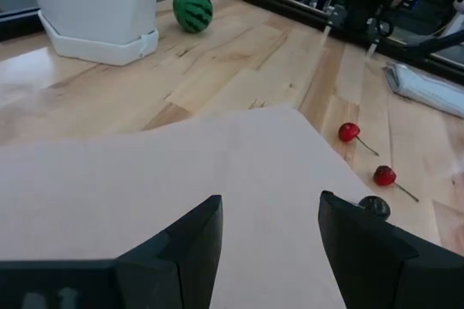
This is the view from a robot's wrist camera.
1. One person says the green striped ball is left of the small red cherry at (348, 131) in the camera view; another says right. Which word did the mistaken person use: left or right?
right
2. If this photo were mirrored horizontally, which would appear on the right, the small red cherry at (348, 131) or the green striped ball?
the green striped ball
3. After turning the picture upside down, would the green striped ball end up nearer the top edge than the small red cherry at (348, 131)?
no
4. Moving the beige cloth at (71, 198) away from the photo's centre by pushing: which side is the pusher on, right or left?
right
